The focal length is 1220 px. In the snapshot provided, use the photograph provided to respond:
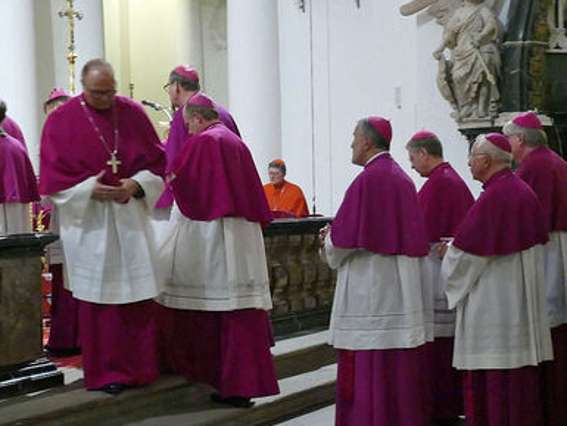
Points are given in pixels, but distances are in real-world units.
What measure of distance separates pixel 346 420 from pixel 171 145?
2.34m

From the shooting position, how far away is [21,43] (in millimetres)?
16711

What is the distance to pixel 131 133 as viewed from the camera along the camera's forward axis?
7.09m

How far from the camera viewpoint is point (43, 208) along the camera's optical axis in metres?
11.6

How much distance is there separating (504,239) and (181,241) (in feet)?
6.65

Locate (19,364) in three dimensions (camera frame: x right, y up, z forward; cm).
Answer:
(-143, -83, 668)

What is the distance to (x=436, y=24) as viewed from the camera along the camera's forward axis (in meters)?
13.0

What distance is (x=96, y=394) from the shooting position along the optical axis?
666 centimetres

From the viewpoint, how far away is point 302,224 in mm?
9458

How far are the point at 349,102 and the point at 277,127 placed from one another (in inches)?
38.5

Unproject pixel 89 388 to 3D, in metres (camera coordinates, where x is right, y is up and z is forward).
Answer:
(-1.08, -0.97, 6.78)

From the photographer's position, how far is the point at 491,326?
6168mm

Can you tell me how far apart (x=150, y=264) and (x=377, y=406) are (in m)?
1.54

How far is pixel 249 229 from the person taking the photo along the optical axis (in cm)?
718

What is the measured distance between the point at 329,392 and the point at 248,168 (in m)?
1.82

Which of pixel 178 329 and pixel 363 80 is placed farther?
pixel 363 80

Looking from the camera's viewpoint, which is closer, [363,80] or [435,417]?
[435,417]

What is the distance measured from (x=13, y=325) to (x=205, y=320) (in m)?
1.18

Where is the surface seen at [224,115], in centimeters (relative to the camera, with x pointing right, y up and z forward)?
(-36, 59, 750)

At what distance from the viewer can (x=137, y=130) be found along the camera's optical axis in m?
7.11
